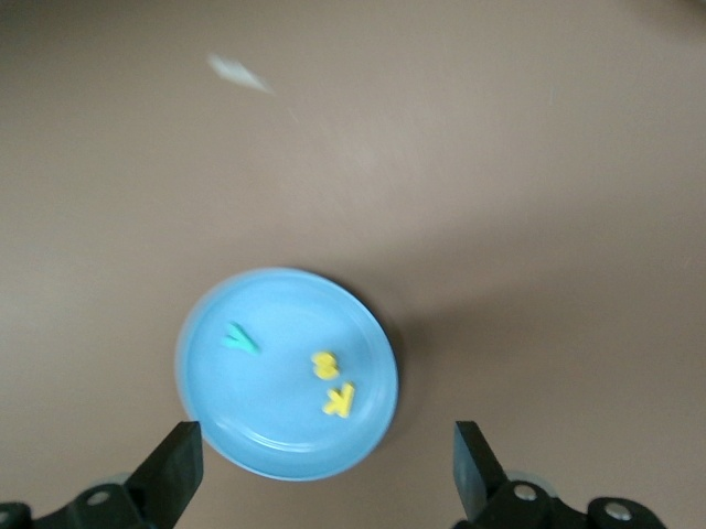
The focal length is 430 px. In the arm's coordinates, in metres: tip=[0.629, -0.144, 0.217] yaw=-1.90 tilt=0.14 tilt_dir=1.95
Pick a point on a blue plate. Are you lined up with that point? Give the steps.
Blue plate: at (288, 369)
Where the gripper would land: (372, 294)
Error right in the image ≈ -0.077 m
Error up in the image ≈ -0.071 m
Image right, in the arm's axes = (cos(yaw), sin(yaw)) = (cos(-1.90), sin(-1.90)) = (-0.323, -0.946)
Image up, in the arm's axes = (-sin(yaw), cos(yaw)) = (0.946, -0.323)
Move = error right × image right + error up × image up = -0.077 × (-0.323, -0.946) + (-0.071) × (0.946, -0.323) = (-0.042, 0.096) m
Goal = tip + move = (0.629, -0.144) + (-0.042, 0.096) = (0.587, -0.048) m
Distance to move = √((-0.042)² + 0.096²) = 0.105 m
Lined up (within 0.02 m)? 0.105 ≥ 0.02, so no
